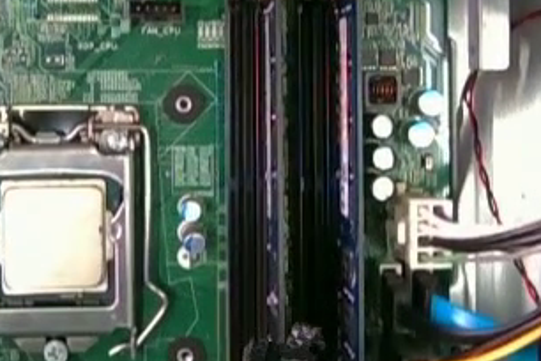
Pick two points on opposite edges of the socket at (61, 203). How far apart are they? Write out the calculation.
Actual size ≈ 6.8 cm
Edge pixels: (58, 106), (66, 340)
Size in the image = √((66 - 58)² + (340 - 106)²) = 234 px
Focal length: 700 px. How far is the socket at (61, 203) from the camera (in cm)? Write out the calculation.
Distance = focal length · actual size / size in the image = 700 · 6.8 / 234 = 20.3 cm
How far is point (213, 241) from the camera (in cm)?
20.9
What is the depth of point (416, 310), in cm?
18.6
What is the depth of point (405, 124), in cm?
20.5
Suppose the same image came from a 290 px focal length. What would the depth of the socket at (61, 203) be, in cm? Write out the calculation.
Distance = focal length · actual size / size in the image = 290 · 6.8 / 234 = 8.4 cm
